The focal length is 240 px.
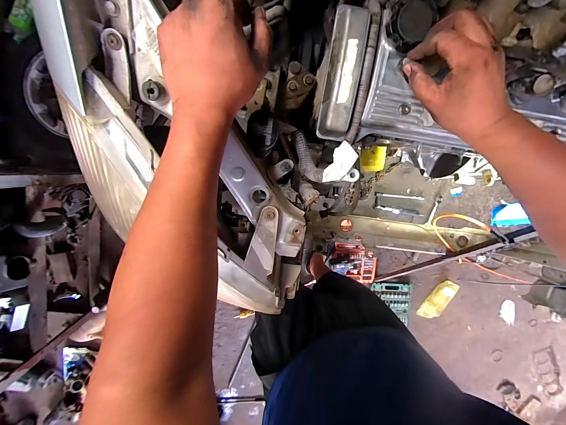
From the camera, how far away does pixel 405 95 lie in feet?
1.24

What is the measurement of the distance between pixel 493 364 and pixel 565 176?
1975mm

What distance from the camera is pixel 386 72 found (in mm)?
367

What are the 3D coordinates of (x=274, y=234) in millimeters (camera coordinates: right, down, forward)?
(-12, 31, 354)

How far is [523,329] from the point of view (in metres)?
1.58

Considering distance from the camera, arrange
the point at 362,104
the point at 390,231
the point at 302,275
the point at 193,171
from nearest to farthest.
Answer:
the point at 193,171
the point at 362,104
the point at 390,231
the point at 302,275

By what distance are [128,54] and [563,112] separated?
2.093ft

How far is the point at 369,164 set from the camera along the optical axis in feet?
2.13

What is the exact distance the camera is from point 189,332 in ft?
0.67

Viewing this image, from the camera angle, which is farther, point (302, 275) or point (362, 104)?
point (302, 275)

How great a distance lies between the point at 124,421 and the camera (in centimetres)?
16.1

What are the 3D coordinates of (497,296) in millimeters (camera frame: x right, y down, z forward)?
(1349, 525, 1534)

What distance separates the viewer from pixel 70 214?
112.8cm

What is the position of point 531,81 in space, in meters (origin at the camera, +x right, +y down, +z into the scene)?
(0.360, -0.189, 0.354)

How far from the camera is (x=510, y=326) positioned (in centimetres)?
156.5

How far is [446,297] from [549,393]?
104.4cm

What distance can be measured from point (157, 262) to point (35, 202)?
1.02m

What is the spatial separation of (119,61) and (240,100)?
155 mm

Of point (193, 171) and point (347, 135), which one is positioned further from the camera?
point (347, 135)

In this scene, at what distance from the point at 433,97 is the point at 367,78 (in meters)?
0.10

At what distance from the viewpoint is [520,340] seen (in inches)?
62.58

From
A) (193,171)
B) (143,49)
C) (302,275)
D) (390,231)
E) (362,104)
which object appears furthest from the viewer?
(302,275)
